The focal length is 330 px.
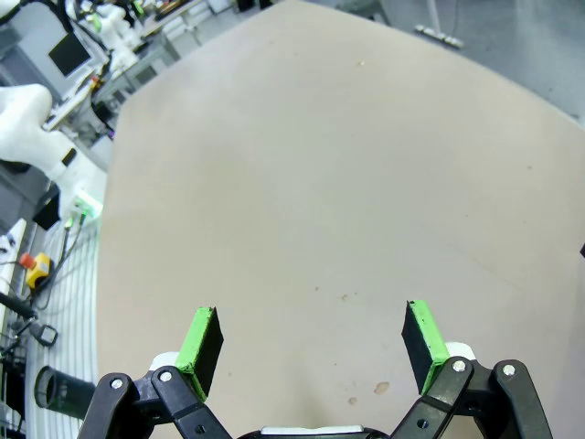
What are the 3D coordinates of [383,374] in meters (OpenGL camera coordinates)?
(0.064, -0.103, -0.212)

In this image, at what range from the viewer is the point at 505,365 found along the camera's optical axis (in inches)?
3.20

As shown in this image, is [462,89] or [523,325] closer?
[523,325]

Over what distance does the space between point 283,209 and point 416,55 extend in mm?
306

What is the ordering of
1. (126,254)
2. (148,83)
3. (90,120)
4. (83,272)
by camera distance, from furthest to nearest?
1. (90,120)
2. (148,83)
3. (83,272)
4. (126,254)

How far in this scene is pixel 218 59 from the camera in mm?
714

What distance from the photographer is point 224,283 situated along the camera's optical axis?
0.318 metres

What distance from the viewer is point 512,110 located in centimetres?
29.2

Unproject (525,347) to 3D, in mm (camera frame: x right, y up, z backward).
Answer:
(159, -83, -178)

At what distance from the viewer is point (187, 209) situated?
0.410 meters

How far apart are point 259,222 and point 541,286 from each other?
0.269 metres

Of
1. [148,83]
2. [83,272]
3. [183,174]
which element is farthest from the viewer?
[148,83]

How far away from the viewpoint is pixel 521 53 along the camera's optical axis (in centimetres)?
158.3

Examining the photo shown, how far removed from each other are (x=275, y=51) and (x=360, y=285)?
53.4 cm

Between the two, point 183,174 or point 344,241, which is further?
point 183,174

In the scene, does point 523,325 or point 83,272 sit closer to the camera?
point 523,325

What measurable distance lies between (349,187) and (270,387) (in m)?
0.197

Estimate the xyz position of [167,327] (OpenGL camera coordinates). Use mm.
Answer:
(-127, -103, -313)

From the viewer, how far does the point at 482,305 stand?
0.209 meters

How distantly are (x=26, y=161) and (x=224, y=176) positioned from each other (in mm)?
623

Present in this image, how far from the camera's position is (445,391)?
7.8cm

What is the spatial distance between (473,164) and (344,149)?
0.141m

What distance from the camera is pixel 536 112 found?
277 mm
